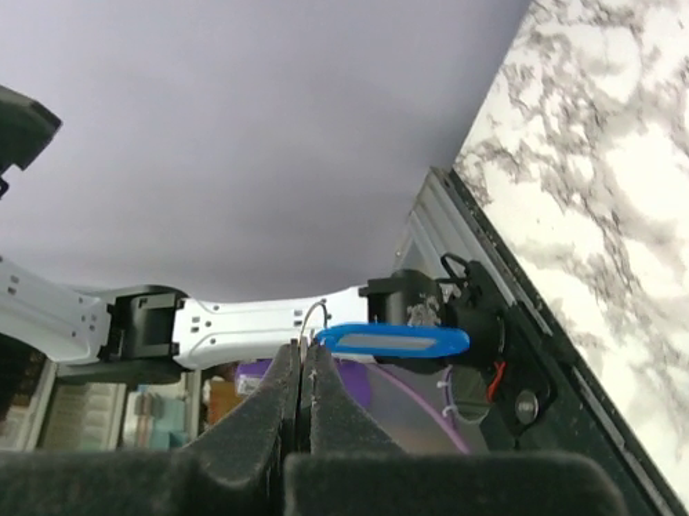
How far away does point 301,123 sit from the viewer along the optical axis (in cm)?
69.7

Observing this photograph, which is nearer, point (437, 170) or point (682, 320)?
point (682, 320)

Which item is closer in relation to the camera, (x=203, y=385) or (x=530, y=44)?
(x=530, y=44)

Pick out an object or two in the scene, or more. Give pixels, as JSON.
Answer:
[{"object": "thin keyring", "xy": [315, 313]}]

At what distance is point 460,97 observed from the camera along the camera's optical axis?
2.344 feet

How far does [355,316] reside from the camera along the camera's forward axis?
0.50 m

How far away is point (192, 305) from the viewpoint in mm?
538

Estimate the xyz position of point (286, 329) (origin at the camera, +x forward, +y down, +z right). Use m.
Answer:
(0.508, 0.067, -0.055)

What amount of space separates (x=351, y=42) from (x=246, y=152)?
188mm

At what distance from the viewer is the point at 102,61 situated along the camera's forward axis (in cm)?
61.0

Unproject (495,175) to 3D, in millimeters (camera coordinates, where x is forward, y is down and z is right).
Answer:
(626, -93, 171)

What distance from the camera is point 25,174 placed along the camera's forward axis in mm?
670

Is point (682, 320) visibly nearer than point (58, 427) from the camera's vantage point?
Yes

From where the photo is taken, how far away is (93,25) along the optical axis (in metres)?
0.59

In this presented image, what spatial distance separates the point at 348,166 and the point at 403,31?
18.3 cm

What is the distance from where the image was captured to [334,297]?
1.683 feet

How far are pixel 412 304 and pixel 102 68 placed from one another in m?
0.44

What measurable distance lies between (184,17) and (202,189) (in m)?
0.21
